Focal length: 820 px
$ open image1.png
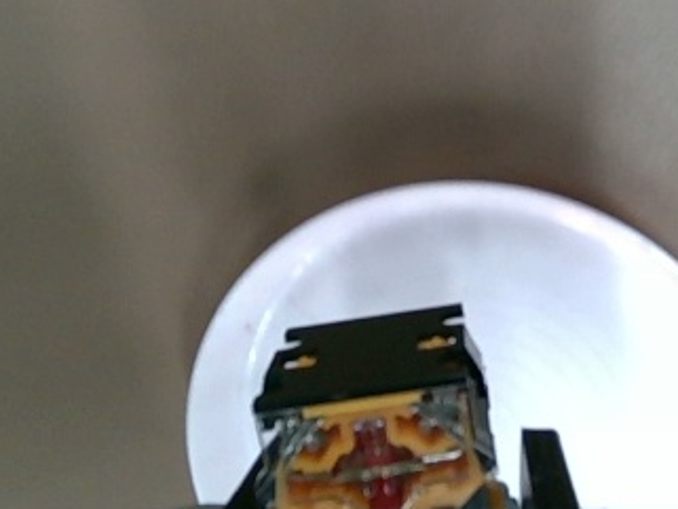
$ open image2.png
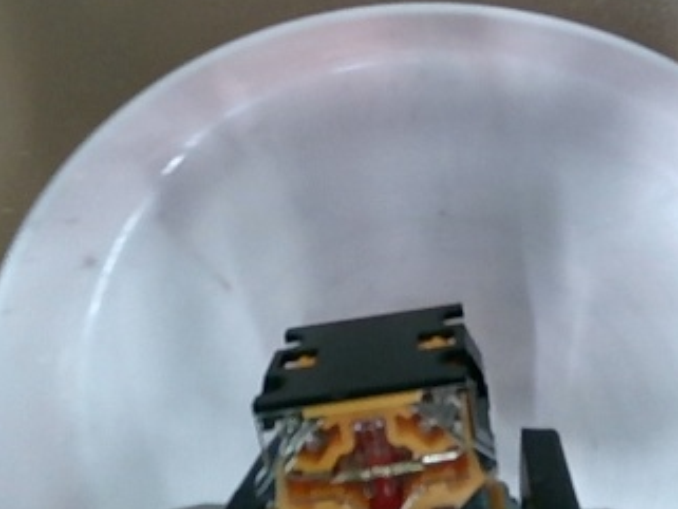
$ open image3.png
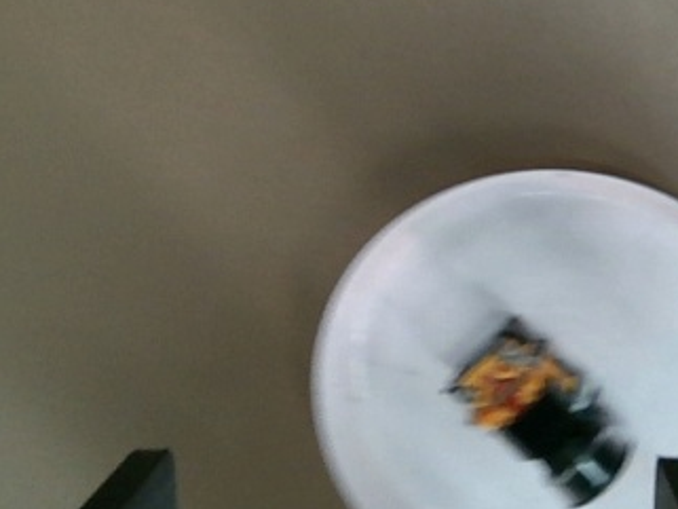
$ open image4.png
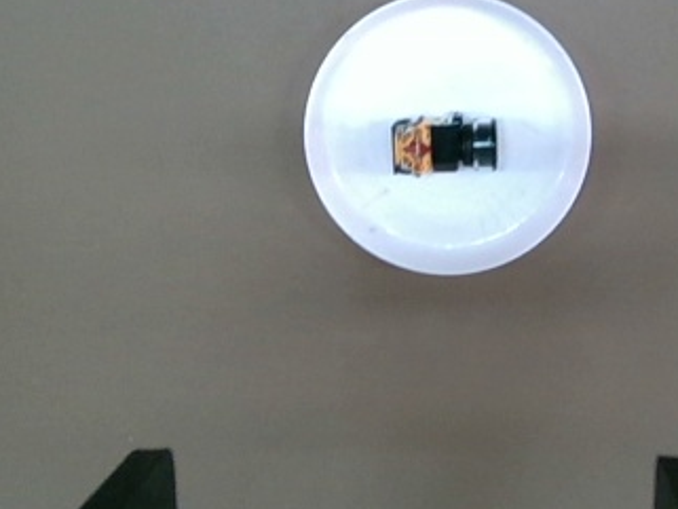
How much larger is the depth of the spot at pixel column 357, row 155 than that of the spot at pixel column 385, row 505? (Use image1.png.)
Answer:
That's about 131 millimeters.
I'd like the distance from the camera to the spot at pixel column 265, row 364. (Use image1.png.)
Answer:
286 millimeters, roughly.
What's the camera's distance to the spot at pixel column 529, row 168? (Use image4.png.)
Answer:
The camera is 531 millimeters from the spot at pixel column 529, row 168.
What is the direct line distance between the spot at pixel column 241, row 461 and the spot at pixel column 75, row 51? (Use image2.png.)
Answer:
approx 92 millimeters
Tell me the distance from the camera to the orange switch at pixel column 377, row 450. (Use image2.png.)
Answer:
Close to 126 millimeters.
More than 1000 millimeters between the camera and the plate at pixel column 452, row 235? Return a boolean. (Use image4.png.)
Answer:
false
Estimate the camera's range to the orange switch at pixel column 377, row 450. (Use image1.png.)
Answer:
Roughly 131 millimeters.
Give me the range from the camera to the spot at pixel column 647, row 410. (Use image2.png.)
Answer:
160 millimeters.
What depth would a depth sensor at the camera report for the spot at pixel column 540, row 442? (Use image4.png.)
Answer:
I'd estimate 599 millimeters.
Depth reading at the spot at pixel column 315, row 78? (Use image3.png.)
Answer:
It's 318 millimeters away.
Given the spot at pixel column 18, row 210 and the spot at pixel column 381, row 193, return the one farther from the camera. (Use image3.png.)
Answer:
The spot at pixel column 18, row 210 is farther.
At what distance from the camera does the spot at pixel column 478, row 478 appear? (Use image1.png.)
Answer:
The depth is 130 millimeters.
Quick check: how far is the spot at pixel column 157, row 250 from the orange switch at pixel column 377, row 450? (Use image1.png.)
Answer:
Looks like 175 millimeters.
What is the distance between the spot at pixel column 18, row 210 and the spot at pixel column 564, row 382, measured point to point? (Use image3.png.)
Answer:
About 243 millimeters, straight-line.
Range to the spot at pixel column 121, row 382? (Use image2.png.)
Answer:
Looks like 186 millimeters.
